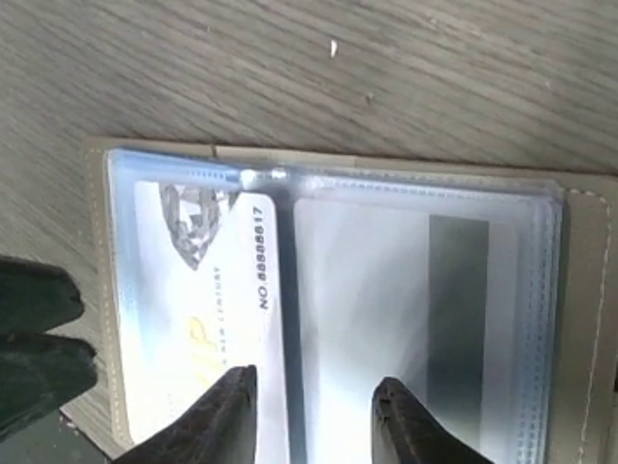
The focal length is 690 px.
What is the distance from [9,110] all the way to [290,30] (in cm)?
12.9

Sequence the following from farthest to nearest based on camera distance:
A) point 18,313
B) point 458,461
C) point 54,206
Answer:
point 54,206 > point 18,313 > point 458,461

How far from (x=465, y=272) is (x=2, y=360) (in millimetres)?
106

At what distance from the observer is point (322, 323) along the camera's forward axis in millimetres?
162

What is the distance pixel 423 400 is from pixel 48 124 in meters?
0.15

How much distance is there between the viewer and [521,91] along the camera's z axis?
0.13m

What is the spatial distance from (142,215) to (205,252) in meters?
0.03

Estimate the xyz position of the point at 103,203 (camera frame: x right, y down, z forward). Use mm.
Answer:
(-64, -9, 217)

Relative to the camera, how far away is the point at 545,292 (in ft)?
0.42

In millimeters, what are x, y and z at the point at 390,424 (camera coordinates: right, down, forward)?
(13, 31, 108)

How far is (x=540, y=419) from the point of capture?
0.13m

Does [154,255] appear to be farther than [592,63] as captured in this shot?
Yes

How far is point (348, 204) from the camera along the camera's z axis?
15.1 cm

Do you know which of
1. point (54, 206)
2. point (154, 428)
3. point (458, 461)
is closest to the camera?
point (458, 461)

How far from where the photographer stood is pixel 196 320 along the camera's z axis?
0.620 ft

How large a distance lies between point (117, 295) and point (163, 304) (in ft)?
0.08

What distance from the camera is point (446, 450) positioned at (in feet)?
0.31

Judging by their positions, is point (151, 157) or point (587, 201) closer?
point (587, 201)

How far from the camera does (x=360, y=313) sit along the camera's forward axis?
0.507 feet

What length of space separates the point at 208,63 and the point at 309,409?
9.1 centimetres

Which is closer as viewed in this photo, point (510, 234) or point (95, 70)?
point (510, 234)

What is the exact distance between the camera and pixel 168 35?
0.18 meters

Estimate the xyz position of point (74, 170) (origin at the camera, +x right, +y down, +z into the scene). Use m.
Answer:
(-0.076, -0.019, 0.225)
